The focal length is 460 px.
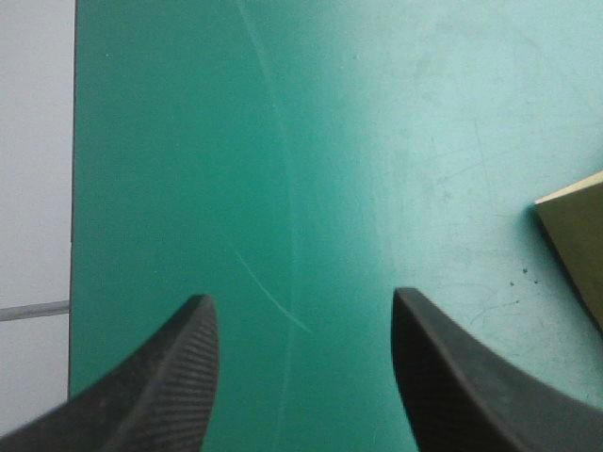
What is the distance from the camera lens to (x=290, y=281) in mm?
373

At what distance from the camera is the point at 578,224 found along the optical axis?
310 millimetres

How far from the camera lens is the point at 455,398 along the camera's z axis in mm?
76

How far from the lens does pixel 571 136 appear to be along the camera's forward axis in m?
0.357

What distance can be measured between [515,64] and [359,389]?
0.923 ft

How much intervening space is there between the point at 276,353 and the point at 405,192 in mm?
163

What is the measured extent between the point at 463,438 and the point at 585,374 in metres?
0.323

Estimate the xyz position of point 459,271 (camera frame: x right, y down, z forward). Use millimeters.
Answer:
(122, 52, 354)

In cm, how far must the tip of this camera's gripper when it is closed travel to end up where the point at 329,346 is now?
25.4

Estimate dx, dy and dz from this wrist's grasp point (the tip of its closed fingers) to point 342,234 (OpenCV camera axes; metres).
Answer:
(0.034, -0.007, 0.252)

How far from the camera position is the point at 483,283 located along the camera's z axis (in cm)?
35.0

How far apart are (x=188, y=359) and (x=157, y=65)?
377 millimetres

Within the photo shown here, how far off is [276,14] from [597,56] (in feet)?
0.855

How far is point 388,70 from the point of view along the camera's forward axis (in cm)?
38.7

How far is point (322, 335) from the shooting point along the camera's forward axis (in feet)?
1.189

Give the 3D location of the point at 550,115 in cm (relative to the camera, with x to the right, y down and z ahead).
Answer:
(19.4, -6.7, 36.2)

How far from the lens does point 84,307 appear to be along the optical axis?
0.397 metres

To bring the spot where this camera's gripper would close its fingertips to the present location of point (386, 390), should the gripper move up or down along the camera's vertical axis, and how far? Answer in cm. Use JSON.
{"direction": "down", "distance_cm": 10.8}

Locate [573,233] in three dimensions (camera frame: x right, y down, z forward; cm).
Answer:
(18.7, 2.0, 31.9)

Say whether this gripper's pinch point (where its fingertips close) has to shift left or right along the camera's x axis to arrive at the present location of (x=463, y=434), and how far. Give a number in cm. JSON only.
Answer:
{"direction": "right", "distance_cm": 2.4}

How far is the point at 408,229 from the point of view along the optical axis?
365mm

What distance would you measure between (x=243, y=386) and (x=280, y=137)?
0.664 feet
